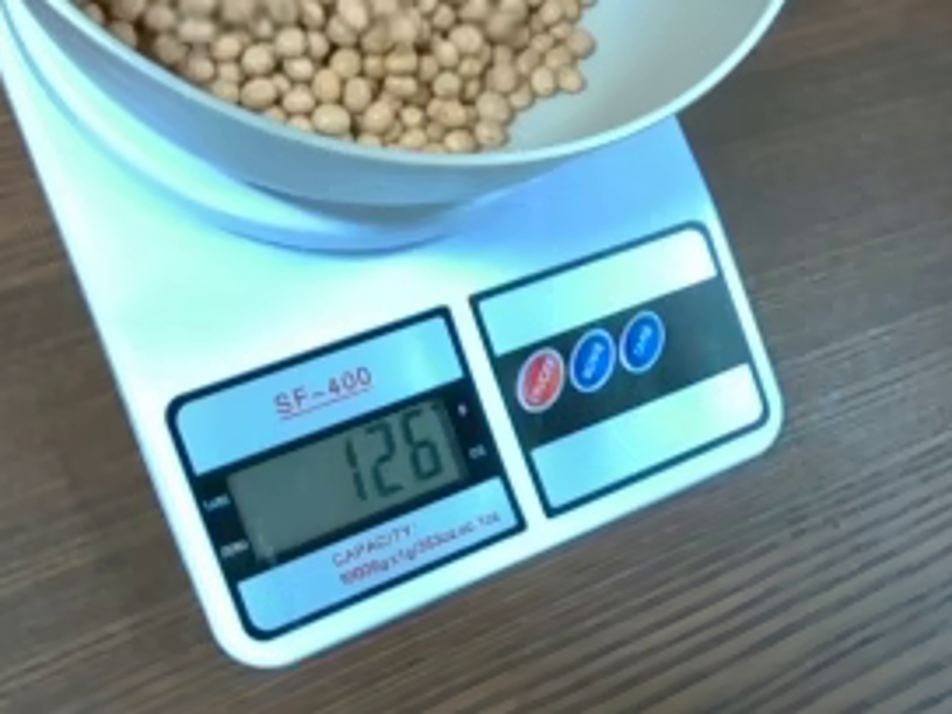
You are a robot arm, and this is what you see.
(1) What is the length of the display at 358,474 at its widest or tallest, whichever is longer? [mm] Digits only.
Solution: 51
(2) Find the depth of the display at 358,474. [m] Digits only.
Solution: 0.25
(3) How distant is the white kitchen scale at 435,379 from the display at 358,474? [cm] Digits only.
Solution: 3
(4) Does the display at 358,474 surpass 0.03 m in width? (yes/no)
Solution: No
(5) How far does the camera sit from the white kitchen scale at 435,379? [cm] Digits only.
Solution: 26
